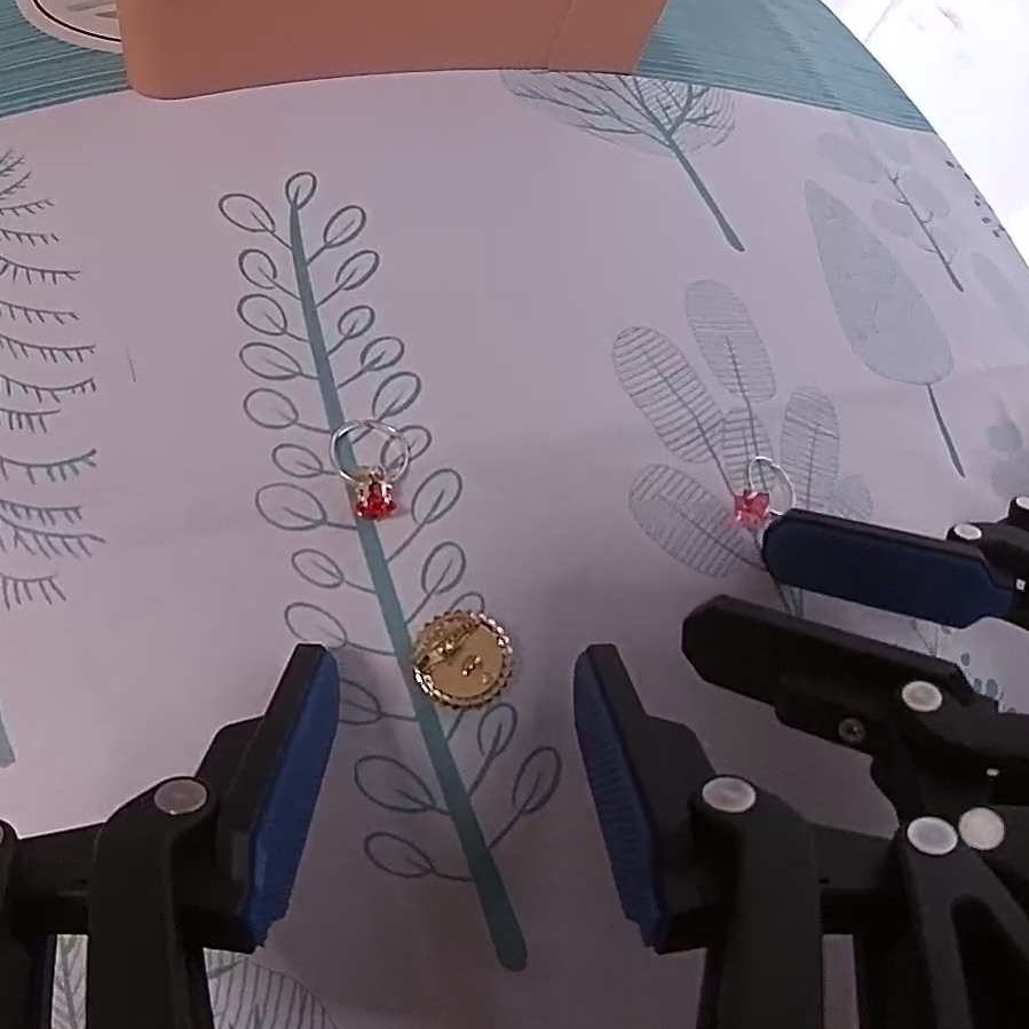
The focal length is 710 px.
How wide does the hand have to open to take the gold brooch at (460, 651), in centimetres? A grasp on the gold brooch at (460, 651) requires a jaw opening of about 2.1 centimetres.
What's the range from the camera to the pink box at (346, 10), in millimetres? From the viewpoint of this photo, the pink box at (346, 10) is 183 millimetres away.
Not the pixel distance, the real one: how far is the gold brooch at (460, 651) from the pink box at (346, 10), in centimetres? The pink box at (346, 10) lies at a distance from the gold brooch at (460, 651) of about 18.8 centimetres.
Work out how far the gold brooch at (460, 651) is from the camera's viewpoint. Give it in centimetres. The gold brooch at (460, 651) lies at roughly 14.6 centimetres from the camera.
